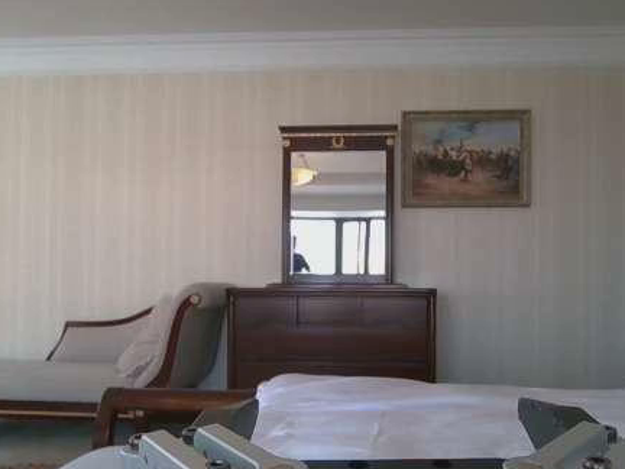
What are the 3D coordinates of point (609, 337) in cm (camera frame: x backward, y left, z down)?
(-331.2, -182.2, 63.1)

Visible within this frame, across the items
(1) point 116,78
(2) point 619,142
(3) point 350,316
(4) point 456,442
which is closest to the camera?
(4) point 456,442

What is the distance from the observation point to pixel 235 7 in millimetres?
3388

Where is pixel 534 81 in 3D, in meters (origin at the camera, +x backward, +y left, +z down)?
(-3.515, -1.382, -0.948)

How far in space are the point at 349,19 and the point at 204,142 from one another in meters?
1.170

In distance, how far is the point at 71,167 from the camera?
151.32 inches

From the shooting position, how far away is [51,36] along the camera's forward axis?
12.647 feet

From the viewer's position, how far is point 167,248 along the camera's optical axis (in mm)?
3715

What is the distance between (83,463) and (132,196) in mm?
2555

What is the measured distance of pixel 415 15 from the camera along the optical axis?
11.126 feet

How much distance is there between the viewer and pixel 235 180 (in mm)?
3699

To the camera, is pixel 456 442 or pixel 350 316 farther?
pixel 350 316

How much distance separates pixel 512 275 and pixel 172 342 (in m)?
2.029

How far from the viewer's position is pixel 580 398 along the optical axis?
135.9cm

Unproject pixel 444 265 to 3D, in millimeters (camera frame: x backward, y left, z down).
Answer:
(-3484, -823, 195)

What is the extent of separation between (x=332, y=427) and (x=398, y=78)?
115.53 inches

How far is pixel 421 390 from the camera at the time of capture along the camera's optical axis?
138.7 centimetres

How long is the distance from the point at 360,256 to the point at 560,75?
65.86 inches

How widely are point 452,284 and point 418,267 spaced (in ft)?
0.762

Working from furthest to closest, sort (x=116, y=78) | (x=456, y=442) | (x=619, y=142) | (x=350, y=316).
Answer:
(x=116, y=78), (x=619, y=142), (x=350, y=316), (x=456, y=442)

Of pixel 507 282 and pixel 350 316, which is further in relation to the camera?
pixel 507 282

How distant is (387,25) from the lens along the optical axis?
11.568ft

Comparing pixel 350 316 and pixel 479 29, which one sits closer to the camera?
pixel 350 316
